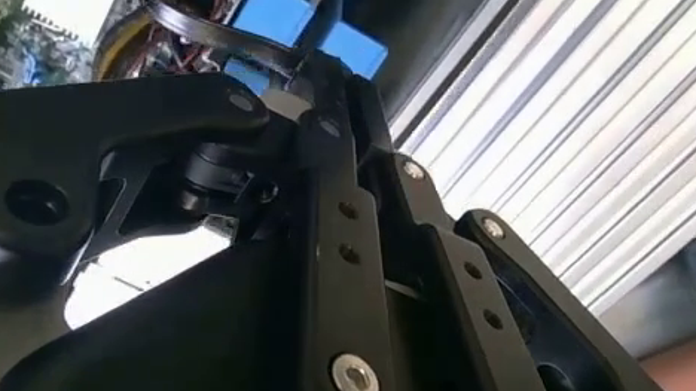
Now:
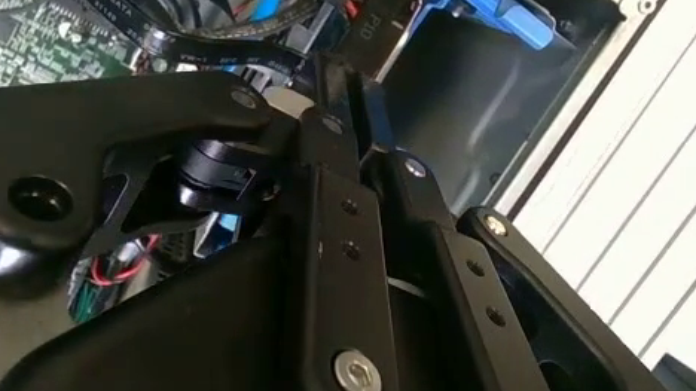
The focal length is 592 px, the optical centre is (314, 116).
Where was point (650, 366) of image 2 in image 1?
[676, 250]
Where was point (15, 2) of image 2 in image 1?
out of view
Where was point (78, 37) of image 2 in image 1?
out of view
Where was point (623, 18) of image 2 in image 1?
out of view
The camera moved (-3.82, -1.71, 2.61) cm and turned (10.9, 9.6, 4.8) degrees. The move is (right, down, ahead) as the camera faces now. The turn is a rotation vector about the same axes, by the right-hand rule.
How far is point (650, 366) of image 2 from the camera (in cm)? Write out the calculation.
In image 1: (676, 250)
Lens distortion: small
Without the rotation = (676, 250) rotated by (-10.9, -9.6, -4.8) degrees = (581, 331)
Shift in x = 581 - 650 = -69 px
Pixels from centre = 581 - 314 = 267 px
Depth = (focal length * move right - pixels from centre * move ahead) / shift = (592 * (-3.82) - 267 * 2.61) / (-69) = (-2261.44 - 696.87) / (-69) = -2958.31 / (-69) = 42.9 cm
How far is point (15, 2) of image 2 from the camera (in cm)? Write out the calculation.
In image 1: out of view, so can't triangulate
Estimated depth: about 27.3 cm
